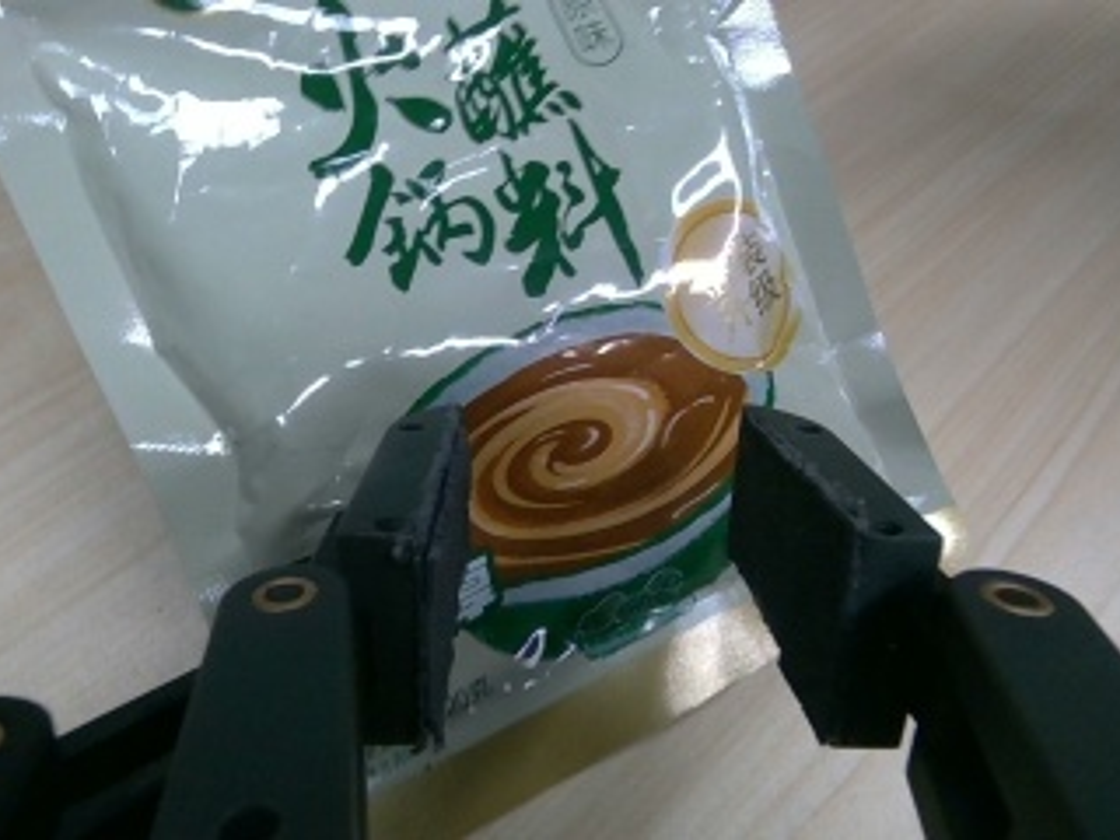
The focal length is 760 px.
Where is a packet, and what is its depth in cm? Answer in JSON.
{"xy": [390, 208], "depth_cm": 12.1}
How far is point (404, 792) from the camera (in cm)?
12.2
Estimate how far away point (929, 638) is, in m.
0.07
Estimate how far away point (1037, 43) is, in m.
0.23
